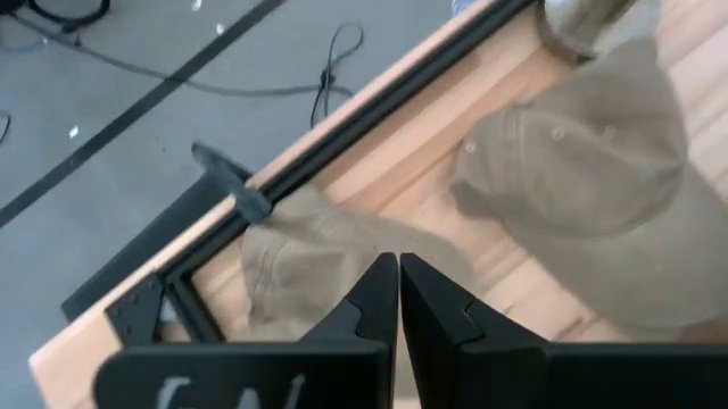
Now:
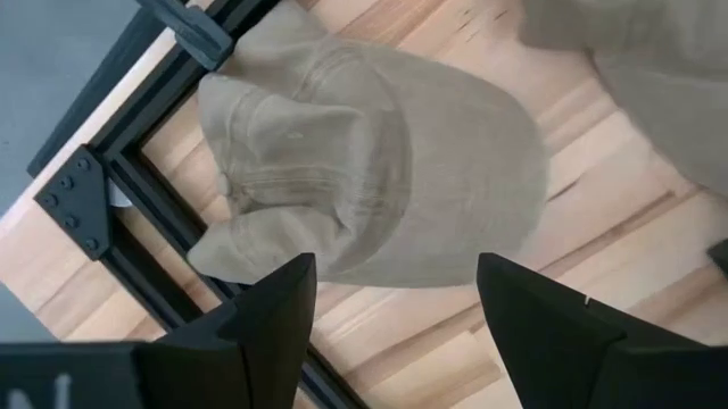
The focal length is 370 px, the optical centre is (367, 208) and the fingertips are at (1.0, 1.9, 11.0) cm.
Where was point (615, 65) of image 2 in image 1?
[520, 228]
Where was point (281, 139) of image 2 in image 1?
[295, 269]
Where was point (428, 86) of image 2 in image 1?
[397, 238]
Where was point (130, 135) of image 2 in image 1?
[188, 266]
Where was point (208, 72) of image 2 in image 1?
[250, 225]
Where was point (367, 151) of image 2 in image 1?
[351, 279]
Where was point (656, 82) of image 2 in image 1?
[545, 239]
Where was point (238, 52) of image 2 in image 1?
[274, 214]
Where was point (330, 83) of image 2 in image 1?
[331, 234]
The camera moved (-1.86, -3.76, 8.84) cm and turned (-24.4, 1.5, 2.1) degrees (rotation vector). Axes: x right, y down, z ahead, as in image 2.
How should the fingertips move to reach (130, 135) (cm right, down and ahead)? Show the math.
Same point in image 1: (188, 266)
Lens distortion: small
Corrected for the turn = (188, 266) rotated by (24.4, -1.5, -2.1) degrees = (171, 112)
Disparity in x = 171 − 130 = 41 px
Pixels from centre = 171 − 367 = -196 px
Depth = (focal length × move right − pixels from centre × move ahead) / disparity = (370 × (-1.86) − (-196) × 8.84) / 41 = (-688.2 − (-1732.64)) / 41 = 1044.44 / 41 = 25.5 cm
Right of the camera ≈ -16.6 cm
Down from the camera ≈ -5.1 cm
From the fingertips = (right, down, depth) − fingertips = (-16.6, -5.1, 25.5) − (1.0, 1.9, 11.0) = (-17.6, -7.0, 14.5) cm
Between the fingers? no
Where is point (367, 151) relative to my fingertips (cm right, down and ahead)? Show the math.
Same point in image 1: (351, 279)
Lens distortion: small
Corrected for the turn = (351, 279) rotated by (24.4, -1.5, -2.1) degrees = (341, 120)
Disparity in y = 120 − 151 = -31 px
Pixels from centre = 120 − 208 = -88 px
Depth = (focal length × move down − pixels from centre × move ahead) / disparity = (370 × (-3.76) − (-88) × 8.84) / (-31) = (-1391.2 − (-777.92)) / (-31) = -613.28 / (-31) = 19.8 cm
Right of the camera = (x − centre x) × depth / focal length = (367 − 367) × 19.8 / 370 = 0.0 cm
Down from the camera = (y − centre y) × depth / focal length = (151 − 208) × 19.8 / 370 = -3.1 cm
From the fingertips = (right, down, depth) − fingertips = (0.0, -3.1, 19.8) − (1.0, 1.9, 11.0) = (-1.0, -5.0, 8.8) cm
Between the fingers? no
